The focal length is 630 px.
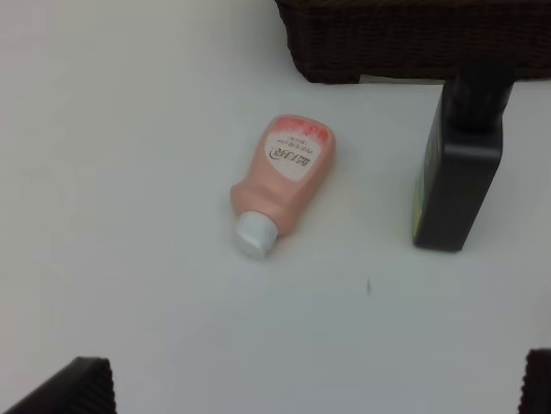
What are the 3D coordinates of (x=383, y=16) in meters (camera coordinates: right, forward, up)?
(0.079, 0.463, 0.140)

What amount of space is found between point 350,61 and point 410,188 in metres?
0.118

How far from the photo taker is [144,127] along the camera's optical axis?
49.8 cm

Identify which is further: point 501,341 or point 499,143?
point 501,341

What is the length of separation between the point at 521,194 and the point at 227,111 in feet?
0.773

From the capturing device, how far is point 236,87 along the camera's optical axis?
52.6 cm

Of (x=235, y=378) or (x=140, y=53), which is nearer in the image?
(x=235, y=378)

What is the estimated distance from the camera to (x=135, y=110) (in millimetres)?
509

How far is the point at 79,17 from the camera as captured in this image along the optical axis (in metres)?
0.575

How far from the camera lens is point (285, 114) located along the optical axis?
1.674 feet

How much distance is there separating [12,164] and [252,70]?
20.3 cm

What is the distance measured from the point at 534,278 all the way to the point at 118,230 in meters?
0.286

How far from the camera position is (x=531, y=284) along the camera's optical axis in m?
0.415

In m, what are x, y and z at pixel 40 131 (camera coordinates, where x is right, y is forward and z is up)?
(-0.180, 0.494, 0.057)

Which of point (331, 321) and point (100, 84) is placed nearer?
point (331, 321)

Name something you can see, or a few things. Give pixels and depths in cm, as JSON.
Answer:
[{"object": "tube", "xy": [280, 181], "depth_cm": 42.8}]

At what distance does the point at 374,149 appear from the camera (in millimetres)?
487

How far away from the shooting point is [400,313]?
0.402 m
